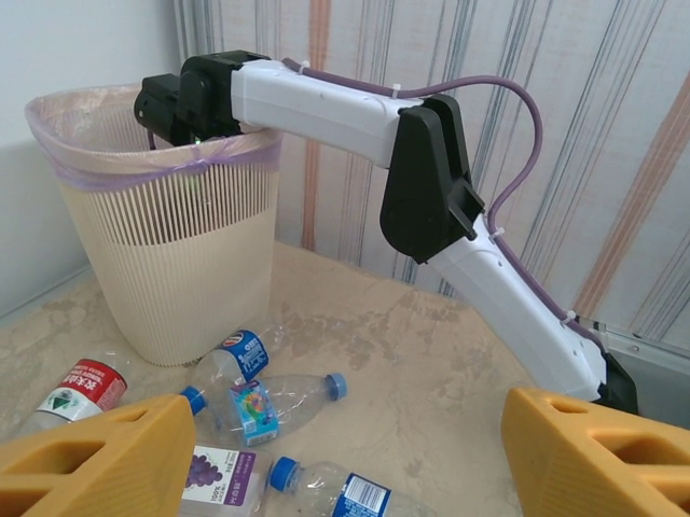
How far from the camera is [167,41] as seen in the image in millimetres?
798

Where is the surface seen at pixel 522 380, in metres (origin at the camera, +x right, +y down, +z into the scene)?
(0.253, 0.174, 0.583)

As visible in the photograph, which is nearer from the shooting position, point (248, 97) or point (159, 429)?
point (159, 429)

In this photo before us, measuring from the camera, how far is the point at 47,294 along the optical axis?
67.0 cm

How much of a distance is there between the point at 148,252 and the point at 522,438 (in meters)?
0.427

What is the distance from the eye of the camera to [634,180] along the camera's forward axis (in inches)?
22.76

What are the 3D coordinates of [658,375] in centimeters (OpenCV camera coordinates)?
(47.9, 18.0, 62.6)

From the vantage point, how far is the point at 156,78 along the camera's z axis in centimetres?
47.5

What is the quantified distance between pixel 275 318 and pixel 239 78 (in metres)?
0.364

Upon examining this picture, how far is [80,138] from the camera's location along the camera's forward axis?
523 millimetres

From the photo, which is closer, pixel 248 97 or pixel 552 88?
pixel 248 97

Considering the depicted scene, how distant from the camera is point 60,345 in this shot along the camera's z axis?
22.31 inches

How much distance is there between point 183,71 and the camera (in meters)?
0.422

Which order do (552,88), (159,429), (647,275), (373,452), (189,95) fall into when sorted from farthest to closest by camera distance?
(647,275) → (552,88) → (373,452) → (189,95) → (159,429)

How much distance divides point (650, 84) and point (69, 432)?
0.674 m

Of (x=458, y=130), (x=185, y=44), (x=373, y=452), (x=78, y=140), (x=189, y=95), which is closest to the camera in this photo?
(x=458, y=130)

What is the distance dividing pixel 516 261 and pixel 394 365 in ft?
0.838

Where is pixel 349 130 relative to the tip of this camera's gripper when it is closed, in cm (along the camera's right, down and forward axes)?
(0.7, -14.6, 28.1)

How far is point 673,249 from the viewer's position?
0.597 m

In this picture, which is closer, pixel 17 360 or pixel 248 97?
pixel 248 97

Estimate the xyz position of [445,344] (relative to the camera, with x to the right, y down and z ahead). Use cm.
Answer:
(15.7, 13.2, 62.9)

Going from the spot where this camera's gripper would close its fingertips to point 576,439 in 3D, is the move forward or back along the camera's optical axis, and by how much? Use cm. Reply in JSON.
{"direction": "back", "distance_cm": 2.7}

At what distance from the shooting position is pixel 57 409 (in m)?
0.418

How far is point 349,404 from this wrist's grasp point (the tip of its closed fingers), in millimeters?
459

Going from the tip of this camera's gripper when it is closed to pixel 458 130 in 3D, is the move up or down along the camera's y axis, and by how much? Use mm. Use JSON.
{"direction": "up", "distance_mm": 149}

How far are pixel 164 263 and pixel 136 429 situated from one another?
40.5 centimetres

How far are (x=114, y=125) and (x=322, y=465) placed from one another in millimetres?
493
